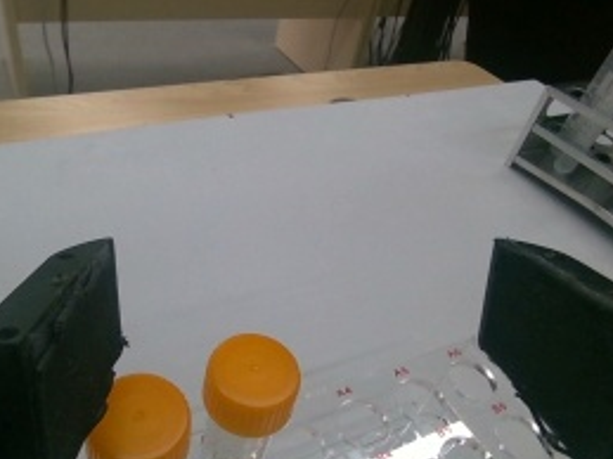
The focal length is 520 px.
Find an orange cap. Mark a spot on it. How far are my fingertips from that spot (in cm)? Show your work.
Where the fingertips would meet: pixel (293, 271), depth ≈ 11.2 cm
Orange cap: pixel (254, 375), depth ≈ 11.1 cm
Ahead = object depth - fingertip depth = 11.1 - 11.2 = -0.1 cm
Right of the fingertips ≈ -0.8 cm
Down from the fingertips ≈ 2.2 cm
Distance = √(ahead² + right² + down²) = √((-0.1)² + (-0.8)² + 2.2²) = 2.3 cm
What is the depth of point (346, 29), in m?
1.754
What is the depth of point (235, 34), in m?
2.445
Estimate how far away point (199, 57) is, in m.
2.197
